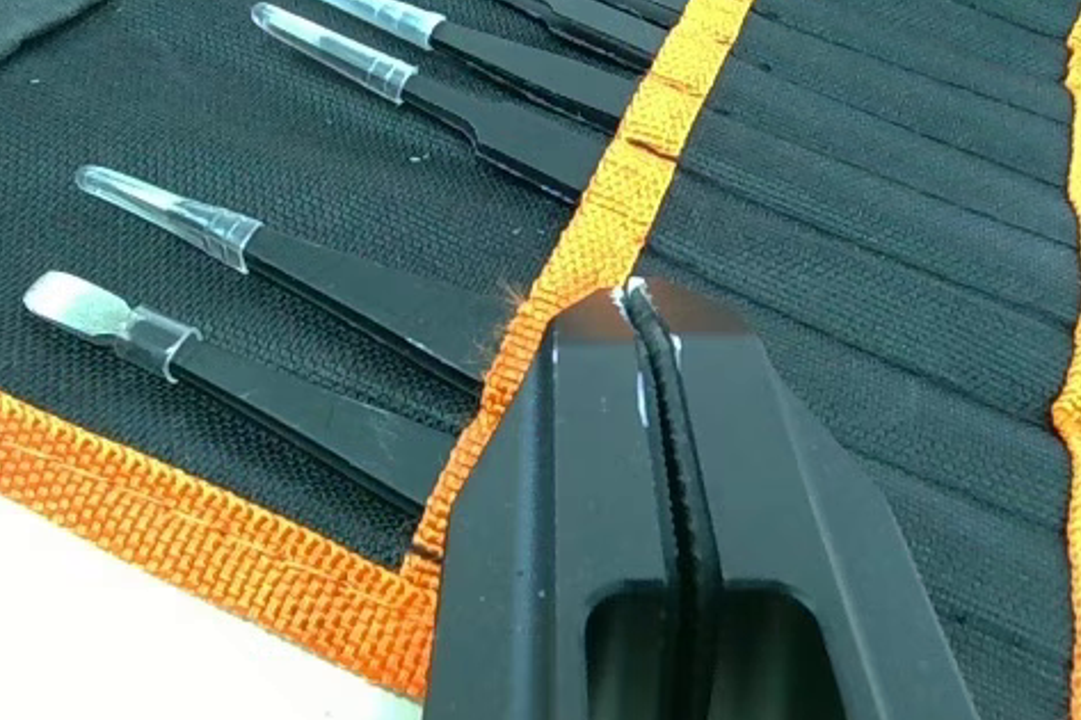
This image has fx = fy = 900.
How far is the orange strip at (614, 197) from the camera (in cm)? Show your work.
Real size: about 1.0 cm
Opposite edges: (590, 185), (655, 218)
Size in the image = sqrt((655 - 590)^2 + (218 - 185)^2) = 73 px
Depth = focal length * real size / size in the image = 900 * 1.0 / 73 = 12.3 cm
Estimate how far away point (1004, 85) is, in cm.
14.6
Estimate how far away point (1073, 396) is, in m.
0.106
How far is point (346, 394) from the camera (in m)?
0.102
